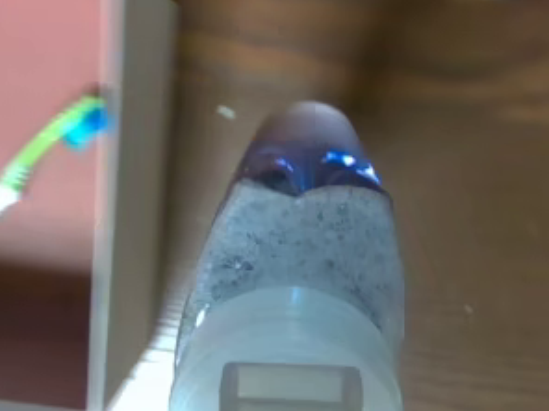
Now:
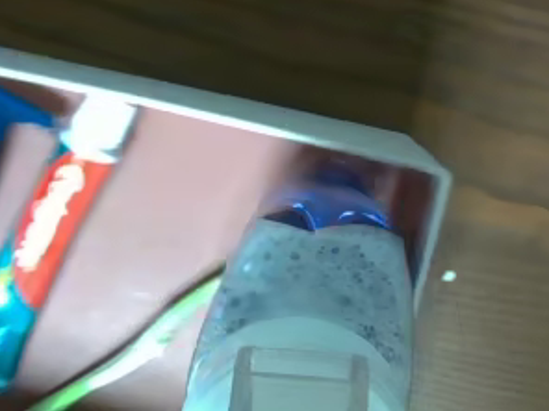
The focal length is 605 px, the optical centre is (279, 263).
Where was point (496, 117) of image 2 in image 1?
out of view
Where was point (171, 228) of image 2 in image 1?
[12, 97]
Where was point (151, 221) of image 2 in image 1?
out of view
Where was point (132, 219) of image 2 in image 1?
out of view
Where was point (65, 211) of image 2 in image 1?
out of view
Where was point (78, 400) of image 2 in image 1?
out of view
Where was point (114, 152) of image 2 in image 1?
out of view
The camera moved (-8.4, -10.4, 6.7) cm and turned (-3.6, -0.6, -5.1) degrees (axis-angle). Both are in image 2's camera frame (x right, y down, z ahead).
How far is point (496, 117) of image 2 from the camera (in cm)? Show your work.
Match in image 1: out of view, so can't triangulate
Depth ≈ 21.8 cm
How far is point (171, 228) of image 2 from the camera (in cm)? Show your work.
Match in image 1: (12, 97)
Lens distortion: small
Corrected for the turn = (12, 97) rotated by (3.6, 0.6, 5.1) degrees = (32, 33)
Shift in y = 33 - 228 = -195 px
Pixels from centre = 33 - 263 = -230 px
Depth = (focal length × move down - pixels from centre × move ahead) / shift = (605 × (-10.4) - (-230) × 6.7) / (-195) = (-6292 - (-1541)) / (-195) = -4751 / (-195) = 24.4 cm
